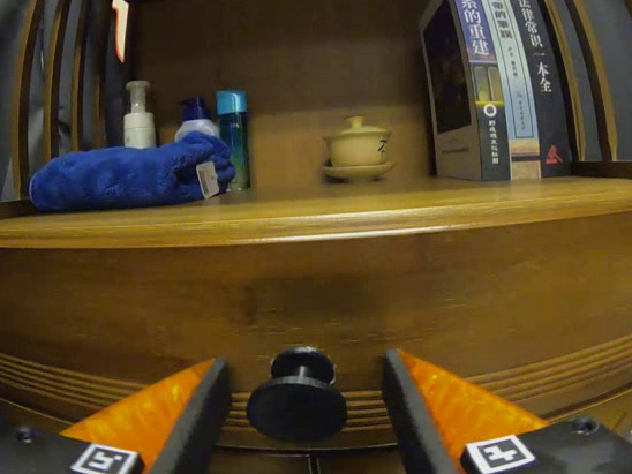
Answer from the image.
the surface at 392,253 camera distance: 17.3 centimeters.
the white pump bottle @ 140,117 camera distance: 47.9 centimeters.
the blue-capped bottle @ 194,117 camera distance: 48.0 centimeters.
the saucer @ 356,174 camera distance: 45.0 centimeters.
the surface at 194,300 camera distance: 17.6 centimeters.
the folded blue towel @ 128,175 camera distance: 28.6 centimeters.
